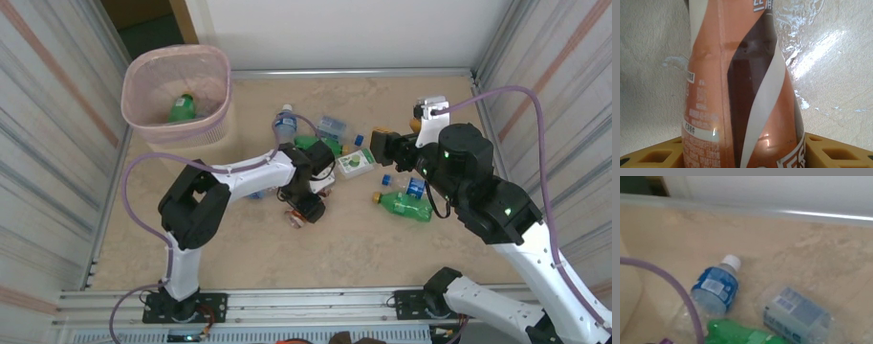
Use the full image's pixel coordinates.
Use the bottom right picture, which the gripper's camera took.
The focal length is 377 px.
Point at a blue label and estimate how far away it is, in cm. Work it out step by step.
Pixel: (797, 316)
Edge pixels: (772, 299), (816, 334)
Size in pixels = √((816 - 772)² + (334 - 299)²) = 56 px
Physical size ≈ 7.8 cm
Depth = focal length · physical size / size in pixels = 377 · 7.8 / 56 = 52.5 cm
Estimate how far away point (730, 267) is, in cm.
60.0
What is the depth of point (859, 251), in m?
0.63
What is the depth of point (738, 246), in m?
0.70
